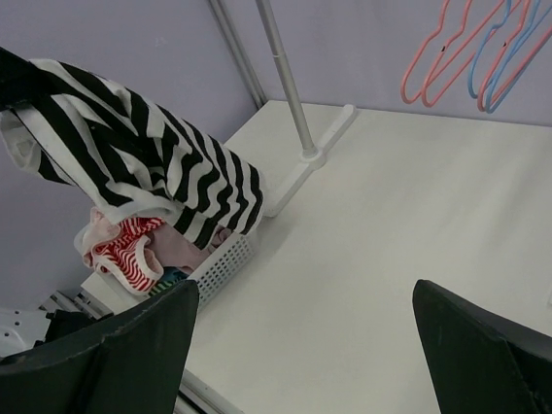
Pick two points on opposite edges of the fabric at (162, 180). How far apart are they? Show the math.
Actual size ≈ 31.0 cm
Edges: (32, 103), (248, 231)
Apparent size = √((248 - 32)² + (231 - 103)²) = 251 px
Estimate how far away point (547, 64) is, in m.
0.636
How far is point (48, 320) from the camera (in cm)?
53.4
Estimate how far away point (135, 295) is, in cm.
60.7
